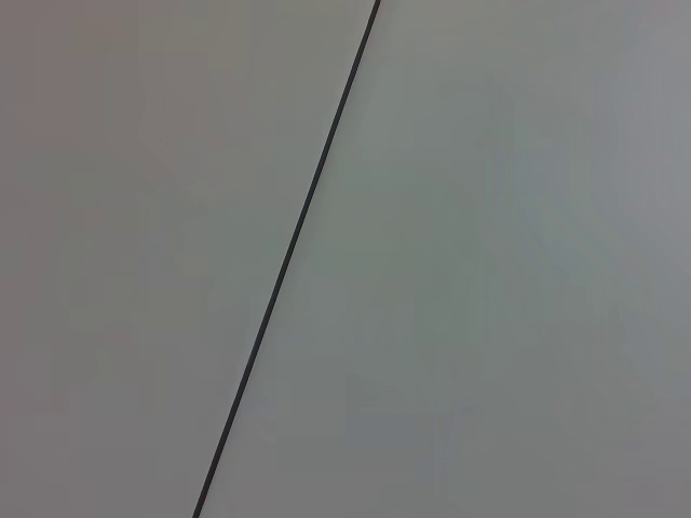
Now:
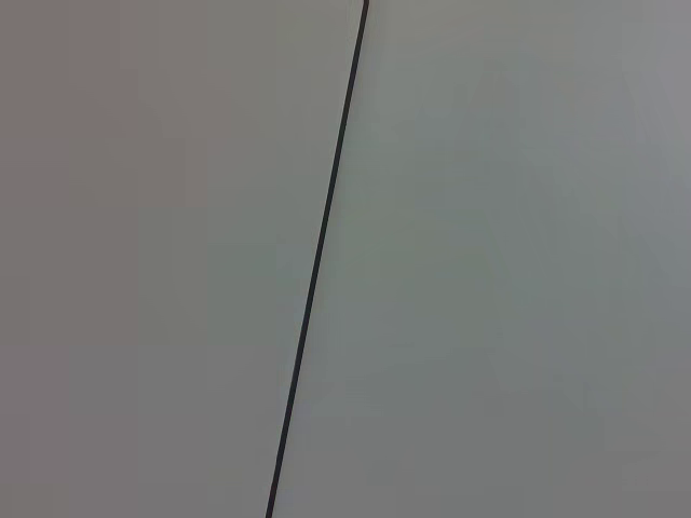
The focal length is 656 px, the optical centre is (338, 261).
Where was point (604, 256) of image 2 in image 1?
[564, 285]
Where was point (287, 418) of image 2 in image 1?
[239, 396]
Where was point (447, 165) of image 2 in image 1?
[430, 177]
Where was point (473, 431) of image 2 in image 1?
[419, 433]
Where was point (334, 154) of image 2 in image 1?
[323, 148]
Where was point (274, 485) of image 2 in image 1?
[216, 460]
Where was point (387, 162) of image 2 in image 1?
[373, 164]
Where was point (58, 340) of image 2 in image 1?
[20, 283]
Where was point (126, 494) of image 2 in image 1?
[65, 448]
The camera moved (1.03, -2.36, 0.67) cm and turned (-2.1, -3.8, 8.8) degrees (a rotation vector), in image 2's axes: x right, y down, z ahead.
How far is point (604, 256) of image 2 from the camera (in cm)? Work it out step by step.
Same point in image 1: (564, 285)
Lens distortion: small
Corrected for the turn = (564, 285) rotated by (2.1, 3.8, -8.8) degrees = (613, 222)
Parallax in y = 222 - 256 = -34 px
Pixels from centre = 222 - 261 = -39 px
Depth = (focal length · move down - pixels from centre · move ahead) / parallax = (656 · (-2.36) - (-39) · 0.67) / (-34) = (-1548.16 - (-26.13)) / (-34) = -1522.03 / (-34) = 44.8 cm
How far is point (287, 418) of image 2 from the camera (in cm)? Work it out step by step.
Same point in image 1: (239, 396)
Lens distortion: small
Corrected for the turn = (239, 396) rotated by (2.1, 3.8, -8.8) degrees = (303, 380)
Parallax in y = 380 - 418 = -38 px
Pixels from centre = 380 - 261 = 119 px
Depth = (focal length · move down - pixels from centre · move ahead) / parallax = (656 · (-2.36) - 119 · 0.67) / (-38) = (-1548.16 - 79.73) / (-38) = -1627.89 / (-38) = 42.8 cm
